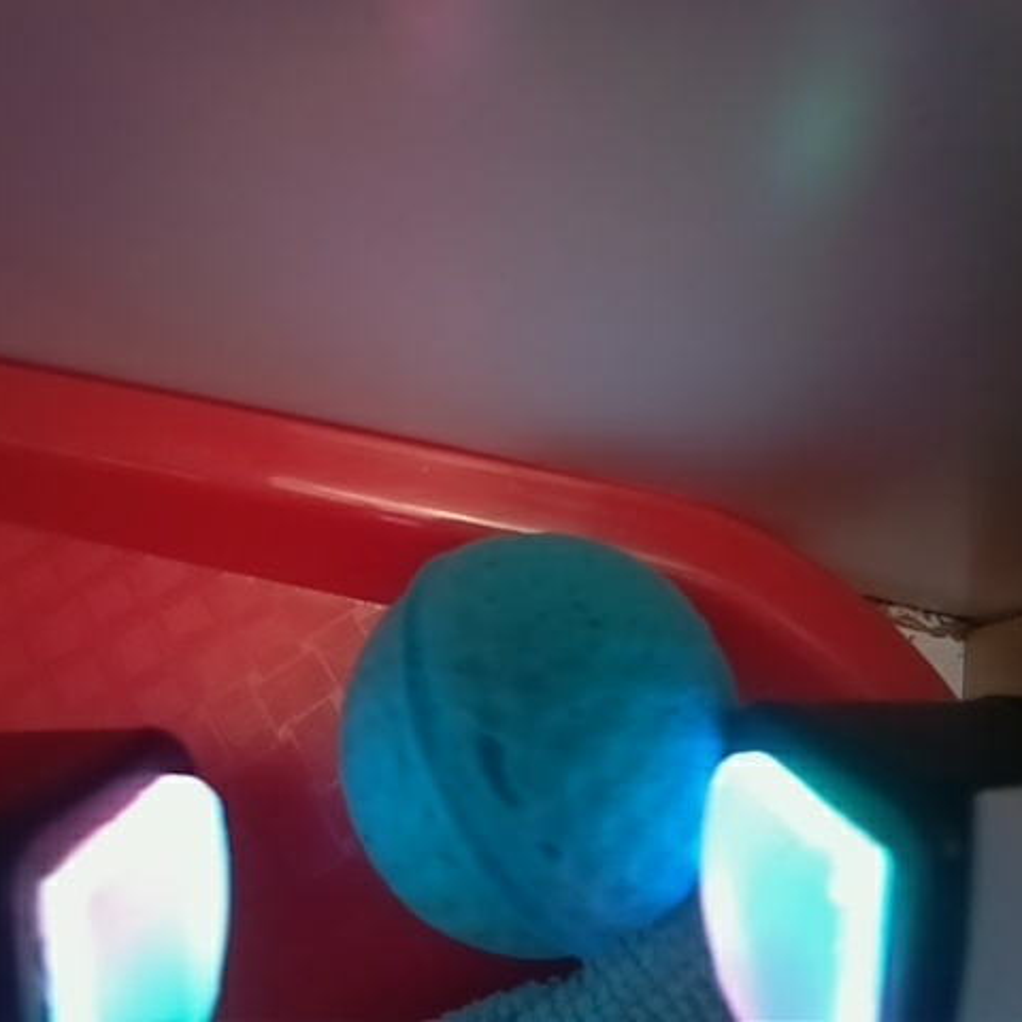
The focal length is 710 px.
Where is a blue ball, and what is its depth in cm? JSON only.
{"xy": [539, 697], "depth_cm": 5.7}
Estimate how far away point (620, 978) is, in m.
0.07
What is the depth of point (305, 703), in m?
0.09
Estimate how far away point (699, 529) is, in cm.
8.9
